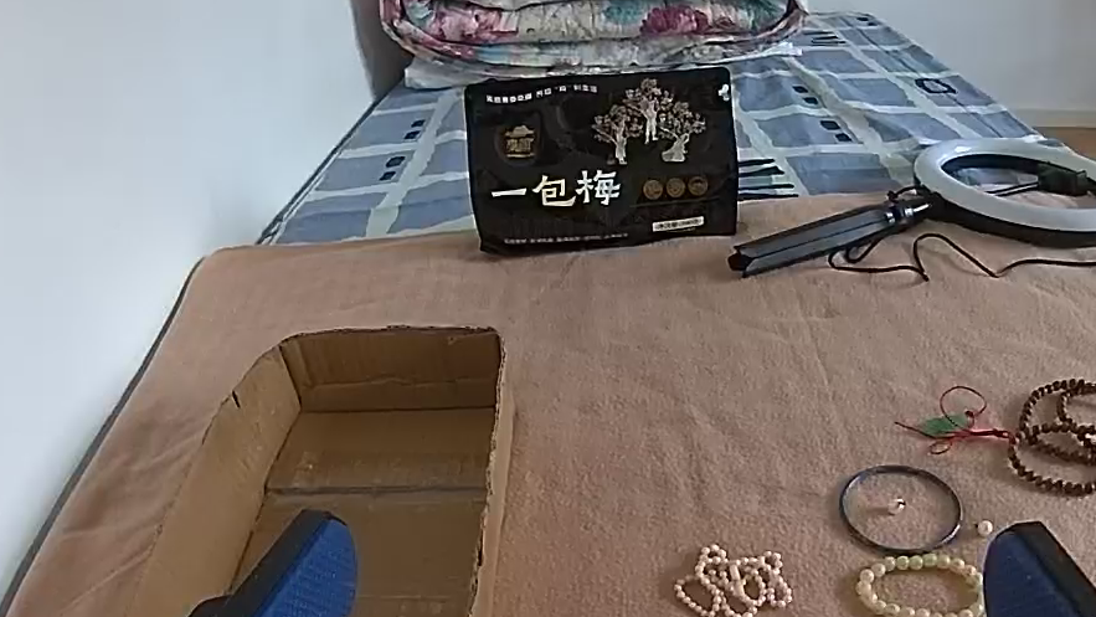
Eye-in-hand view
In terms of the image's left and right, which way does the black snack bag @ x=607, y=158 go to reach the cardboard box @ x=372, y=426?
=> Left
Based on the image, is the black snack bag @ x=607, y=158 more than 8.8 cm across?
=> Yes
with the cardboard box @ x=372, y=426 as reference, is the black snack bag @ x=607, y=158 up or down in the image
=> Up
